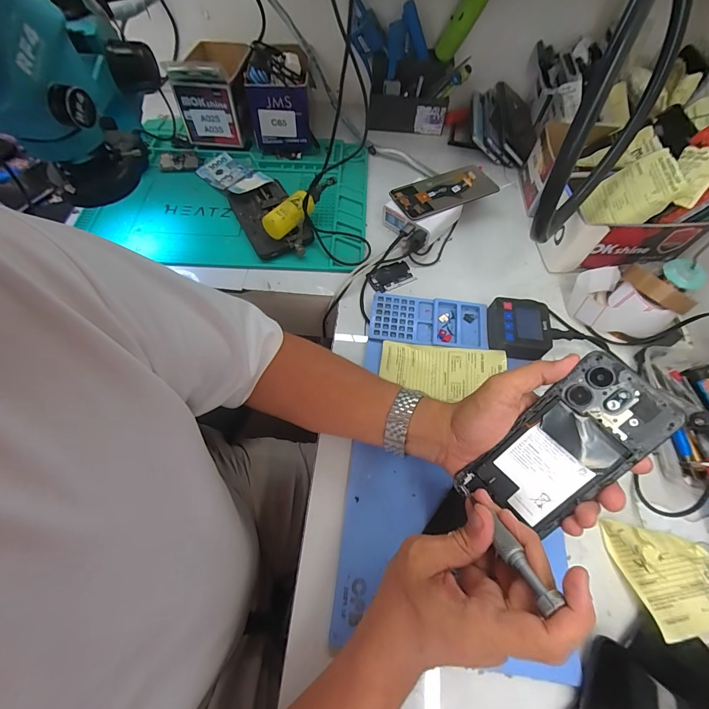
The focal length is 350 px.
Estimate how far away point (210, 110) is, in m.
0.551
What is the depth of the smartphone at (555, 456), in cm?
27.8
